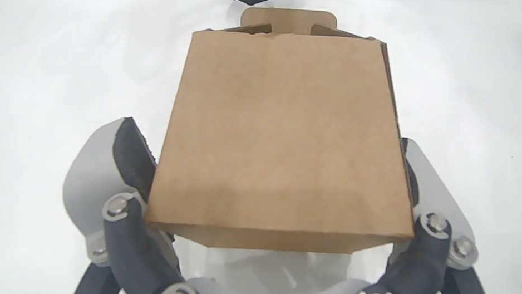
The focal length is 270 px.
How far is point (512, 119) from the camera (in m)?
0.190
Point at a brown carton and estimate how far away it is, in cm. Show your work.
Pixel: (283, 107)
Opposite edges: (168, 123), (400, 136)
Size in the image = √((400 - 168)² + (136 - 123)²) = 232 px
Actual size ≈ 8.4 cm
Depth = focal length × actual size / size in the image = 270 × 8.4 / 232 = 9.8 cm
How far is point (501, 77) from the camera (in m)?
0.209
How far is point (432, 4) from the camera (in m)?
0.253
